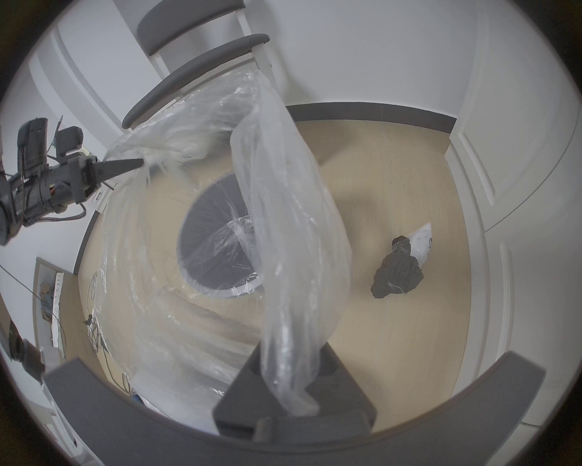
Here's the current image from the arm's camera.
From the lens, the spot at pixel (196, 223) is about 28 centimetres away.
Measured from the camera, the spot at pixel (330, 135) is 63 centimetres away.
Looking through the camera, the spot at pixel (413, 144) is about 50 centimetres away.
